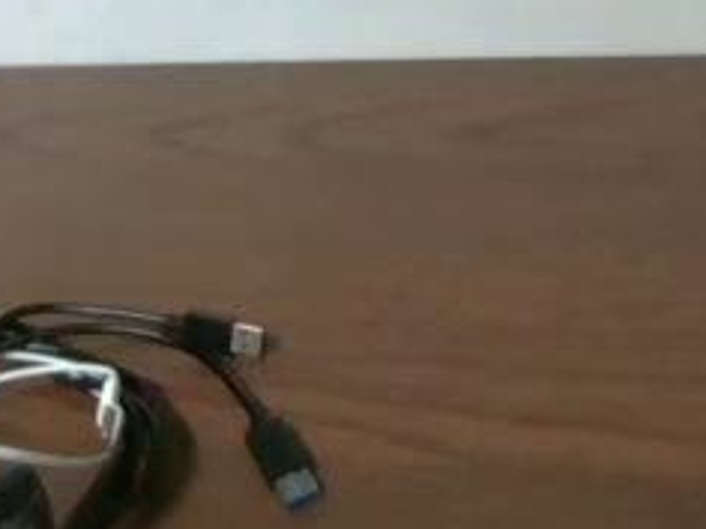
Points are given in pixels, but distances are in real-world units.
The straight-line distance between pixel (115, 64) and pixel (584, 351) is 46.1 centimetres.
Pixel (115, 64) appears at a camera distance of 71.1 centimetres.
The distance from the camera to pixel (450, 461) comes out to 33.5 centimetres.
